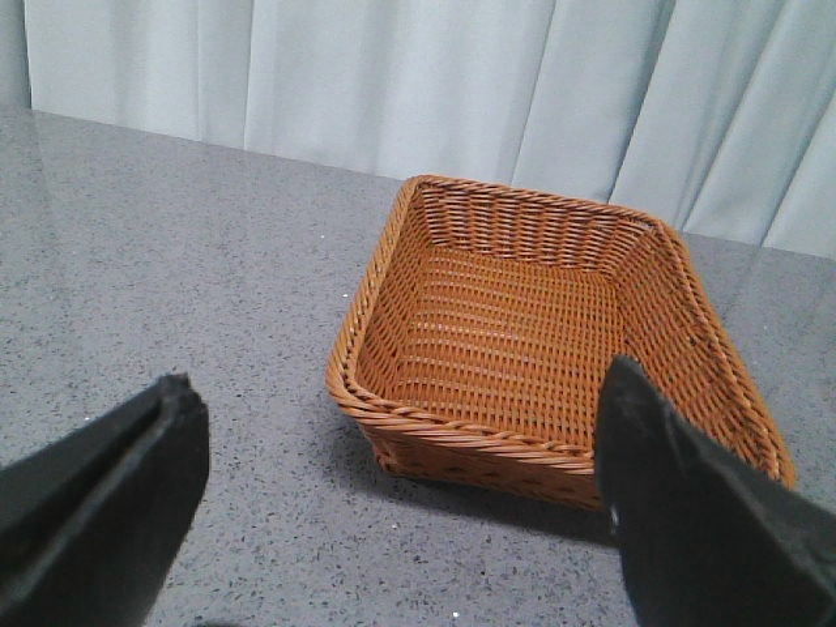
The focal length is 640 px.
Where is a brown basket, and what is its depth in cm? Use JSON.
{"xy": [500, 297], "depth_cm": 53.6}
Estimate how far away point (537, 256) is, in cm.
59.9
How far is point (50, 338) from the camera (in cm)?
42.0
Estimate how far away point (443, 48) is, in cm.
67.9
